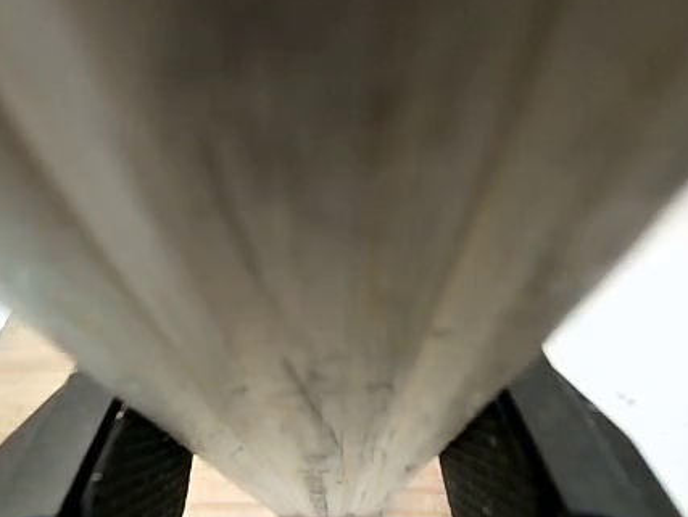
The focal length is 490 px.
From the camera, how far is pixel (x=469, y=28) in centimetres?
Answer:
3.5cm
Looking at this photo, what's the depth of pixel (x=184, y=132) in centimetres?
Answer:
3.6cm
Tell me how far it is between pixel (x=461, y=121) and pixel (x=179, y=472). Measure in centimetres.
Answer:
6.9cm
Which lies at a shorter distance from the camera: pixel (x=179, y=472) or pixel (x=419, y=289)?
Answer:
Pixel (x=419, y=289)
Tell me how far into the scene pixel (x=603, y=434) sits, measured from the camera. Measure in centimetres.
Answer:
6.5cm
